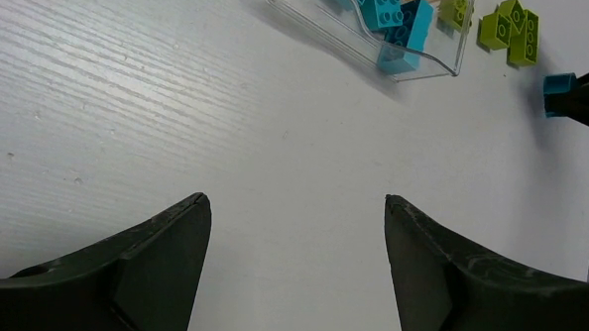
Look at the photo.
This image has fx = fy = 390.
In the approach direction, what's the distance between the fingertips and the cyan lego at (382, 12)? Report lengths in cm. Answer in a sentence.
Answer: Along the gripper's pointing direction, the cyan lego at (382, 12) lies ahead of the fingertips by 22.7 cm.
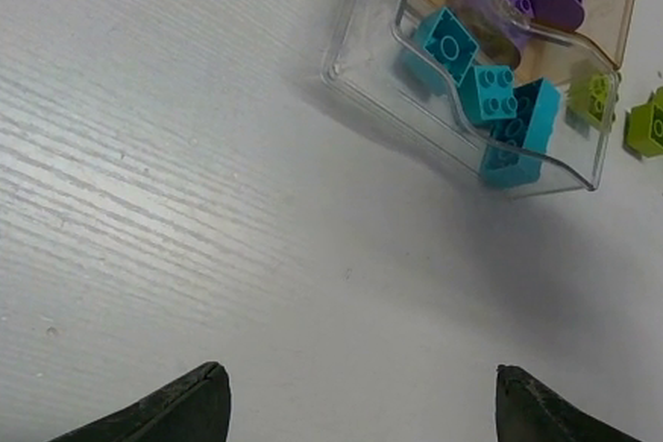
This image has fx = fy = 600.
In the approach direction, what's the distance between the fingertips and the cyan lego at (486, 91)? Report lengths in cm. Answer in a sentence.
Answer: Along the gripper's pointing direction, the cyan lego at (486, 91) lies ahead of the fingertips by 24.3 cm.
